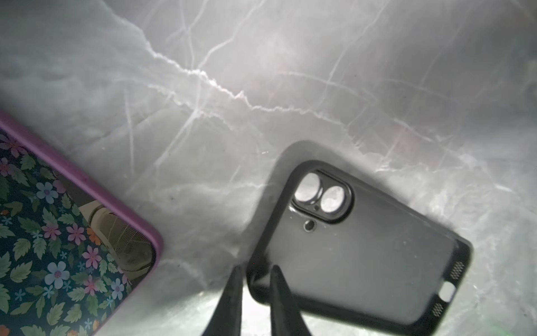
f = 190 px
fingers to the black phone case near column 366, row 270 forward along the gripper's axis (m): 0.019
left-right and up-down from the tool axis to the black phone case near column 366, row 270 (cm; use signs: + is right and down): [7.1, 2.1]
